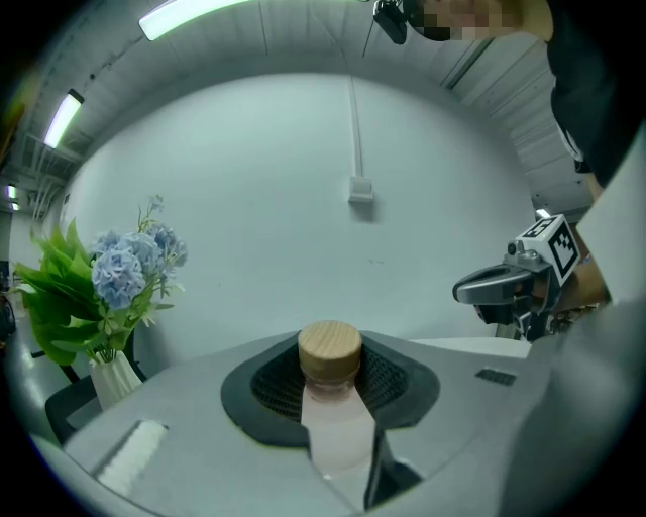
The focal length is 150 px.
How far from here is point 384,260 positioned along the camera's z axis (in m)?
0.554

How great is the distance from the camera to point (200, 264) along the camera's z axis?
48.9cm

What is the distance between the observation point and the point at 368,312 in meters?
0.543

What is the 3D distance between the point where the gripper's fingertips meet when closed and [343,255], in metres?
0.438

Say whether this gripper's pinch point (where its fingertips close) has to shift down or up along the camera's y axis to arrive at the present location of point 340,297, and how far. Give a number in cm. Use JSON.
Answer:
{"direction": "down", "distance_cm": 8.8}

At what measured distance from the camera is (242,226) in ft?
1.670

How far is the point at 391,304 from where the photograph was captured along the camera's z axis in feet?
1.812

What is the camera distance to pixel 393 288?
555 mm

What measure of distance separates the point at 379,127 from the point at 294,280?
31.06 inches

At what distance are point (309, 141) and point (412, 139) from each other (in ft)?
1.694

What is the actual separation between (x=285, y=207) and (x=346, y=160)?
316 mm

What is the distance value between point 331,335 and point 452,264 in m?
0.780

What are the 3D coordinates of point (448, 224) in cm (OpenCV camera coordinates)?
(57.7, -15.6, 59.2)

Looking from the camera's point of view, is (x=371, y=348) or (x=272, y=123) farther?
(x=272, y=123)

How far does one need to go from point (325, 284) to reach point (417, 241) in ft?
1.353

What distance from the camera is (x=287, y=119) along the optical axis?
21.02 inches

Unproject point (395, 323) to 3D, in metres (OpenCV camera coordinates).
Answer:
(0.279, 0.264, 0.552)

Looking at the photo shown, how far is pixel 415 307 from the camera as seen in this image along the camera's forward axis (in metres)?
0.563

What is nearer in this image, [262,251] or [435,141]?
[262,251]

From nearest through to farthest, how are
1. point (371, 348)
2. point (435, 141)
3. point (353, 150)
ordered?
point (371, 348) → point (353, 150) → point (435, 141)

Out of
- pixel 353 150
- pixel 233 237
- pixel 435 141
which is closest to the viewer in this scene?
pixel 233 237

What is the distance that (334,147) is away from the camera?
0.549 meters

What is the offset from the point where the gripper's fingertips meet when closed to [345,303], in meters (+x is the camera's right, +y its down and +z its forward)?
(0.066, 0.112, 0.426)

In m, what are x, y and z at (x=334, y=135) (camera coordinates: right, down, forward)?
(0.039, -0.524, 0.550)

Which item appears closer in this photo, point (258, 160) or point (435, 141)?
point (258, 160)

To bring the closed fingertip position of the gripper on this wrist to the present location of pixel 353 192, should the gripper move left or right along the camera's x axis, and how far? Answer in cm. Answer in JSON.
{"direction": "right", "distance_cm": 9.2}

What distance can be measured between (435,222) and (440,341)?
0.510m
